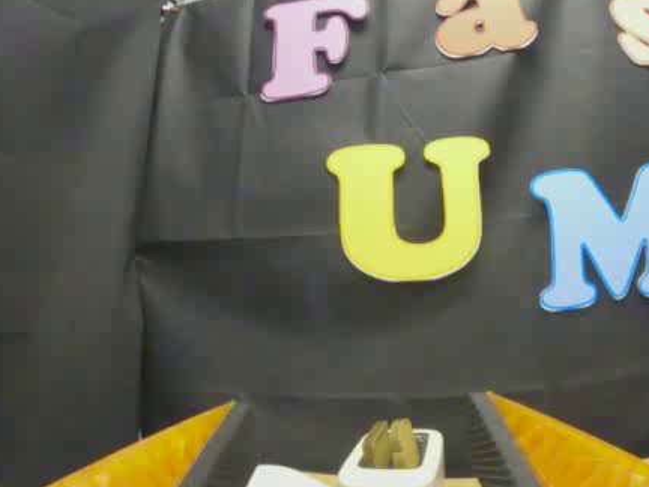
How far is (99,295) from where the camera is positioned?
3.524ft

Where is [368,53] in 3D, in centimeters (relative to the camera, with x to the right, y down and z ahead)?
(10.5, -53.0, 109.3)

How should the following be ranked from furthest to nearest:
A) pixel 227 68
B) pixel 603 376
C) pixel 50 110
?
pixel 227 68, pixel 50 110, pixel 603 376

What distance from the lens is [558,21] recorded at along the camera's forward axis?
36.49 inches

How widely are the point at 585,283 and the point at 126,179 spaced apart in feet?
3.707

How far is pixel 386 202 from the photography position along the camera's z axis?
1.000 meters

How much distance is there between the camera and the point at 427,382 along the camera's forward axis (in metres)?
0.932

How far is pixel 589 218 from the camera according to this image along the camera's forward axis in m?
0.858

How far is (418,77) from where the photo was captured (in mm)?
1029

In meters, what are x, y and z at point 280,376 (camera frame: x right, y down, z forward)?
(-0.101, 0.338, 1.033)

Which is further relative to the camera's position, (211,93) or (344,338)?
(211,93)

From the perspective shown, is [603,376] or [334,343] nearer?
[603,376]

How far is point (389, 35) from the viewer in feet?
3.542

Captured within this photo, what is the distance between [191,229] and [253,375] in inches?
17.01

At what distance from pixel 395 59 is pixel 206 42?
611mm

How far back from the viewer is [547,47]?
931 mm

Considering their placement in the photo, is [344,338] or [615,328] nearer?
[615,328]

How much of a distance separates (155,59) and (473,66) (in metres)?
0.947

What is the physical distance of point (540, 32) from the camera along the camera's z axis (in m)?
0.942

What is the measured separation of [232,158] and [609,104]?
2.984 ft

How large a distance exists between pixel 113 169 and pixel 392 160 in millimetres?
712

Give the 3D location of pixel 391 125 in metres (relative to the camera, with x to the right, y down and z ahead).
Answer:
(0.149, -0.299, 1.038)

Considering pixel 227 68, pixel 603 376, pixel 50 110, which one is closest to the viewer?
pixel 603 376
